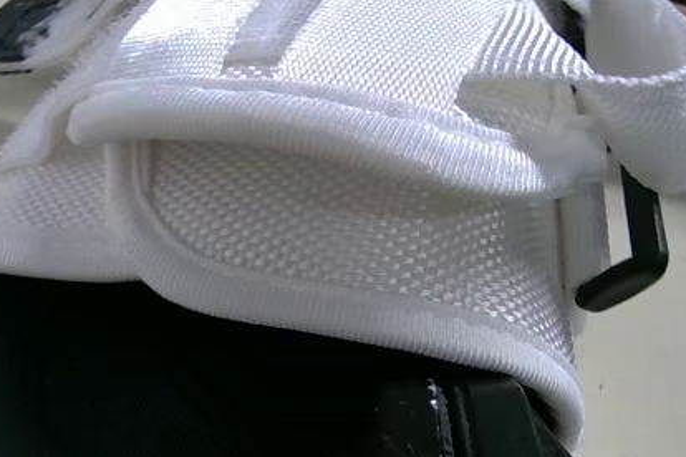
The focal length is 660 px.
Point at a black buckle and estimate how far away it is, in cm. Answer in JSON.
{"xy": [632, 275], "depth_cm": 8.7}
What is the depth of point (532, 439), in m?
0.07
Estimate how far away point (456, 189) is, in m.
0.08
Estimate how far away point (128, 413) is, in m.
0.10
